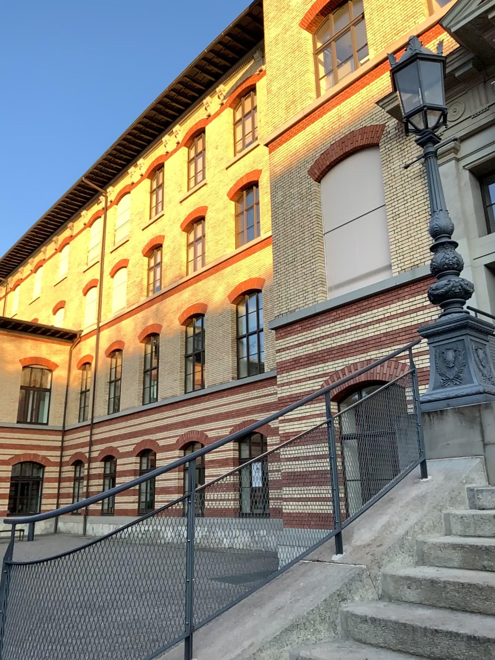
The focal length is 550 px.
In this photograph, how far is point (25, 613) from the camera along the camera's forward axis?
2.68 m

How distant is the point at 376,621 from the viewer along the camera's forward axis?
8.59 ft

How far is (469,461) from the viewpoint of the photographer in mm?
4051

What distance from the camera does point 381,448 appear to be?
144 inches

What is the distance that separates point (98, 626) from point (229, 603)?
697 millimetres

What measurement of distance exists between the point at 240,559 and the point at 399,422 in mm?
1613

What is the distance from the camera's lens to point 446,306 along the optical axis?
486 cm

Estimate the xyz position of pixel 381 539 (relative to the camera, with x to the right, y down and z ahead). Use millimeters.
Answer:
(801, 1279, 3256)

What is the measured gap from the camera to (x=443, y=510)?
353 cm

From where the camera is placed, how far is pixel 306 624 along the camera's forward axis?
108 inches

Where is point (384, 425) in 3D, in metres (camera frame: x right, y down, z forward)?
(0.94, 0.70, 3.74)

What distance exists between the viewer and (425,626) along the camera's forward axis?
247cm

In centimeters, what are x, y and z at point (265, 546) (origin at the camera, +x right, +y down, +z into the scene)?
(10, 121, 297)

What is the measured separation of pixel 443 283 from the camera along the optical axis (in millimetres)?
4898
